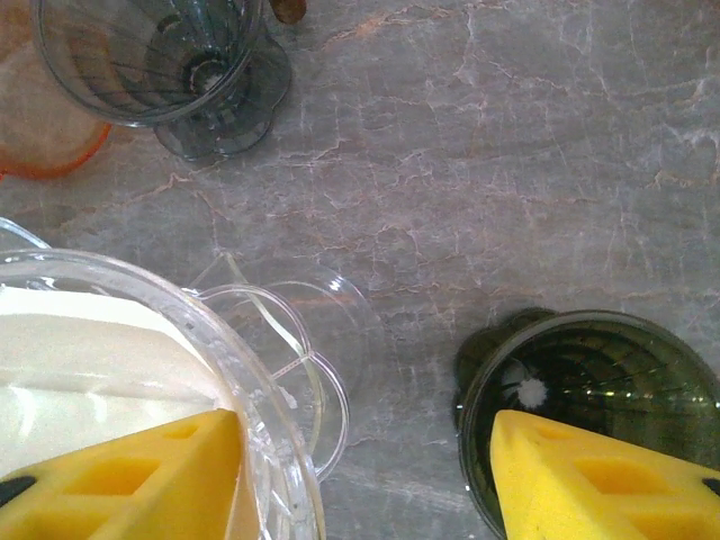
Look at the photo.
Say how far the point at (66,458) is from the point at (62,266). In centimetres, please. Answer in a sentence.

The straight-line distance between the point at (66,458) and the point at (62,266) is 3.3 cm.

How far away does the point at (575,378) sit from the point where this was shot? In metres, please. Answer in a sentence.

From the viewpoint of this photo, the point at (575,378) is 0.232 m away.

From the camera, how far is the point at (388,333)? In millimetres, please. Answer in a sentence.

From where the picture was taken, the point at (388,333) is about 260 mm away.

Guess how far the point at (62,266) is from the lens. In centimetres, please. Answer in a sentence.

Seen from the camera, the point at (62,266) lies at a depth of 8.0 cm.

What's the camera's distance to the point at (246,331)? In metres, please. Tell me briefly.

The point at (246,331) sits 0.269 m from the camera.

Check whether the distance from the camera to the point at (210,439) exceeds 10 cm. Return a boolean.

False

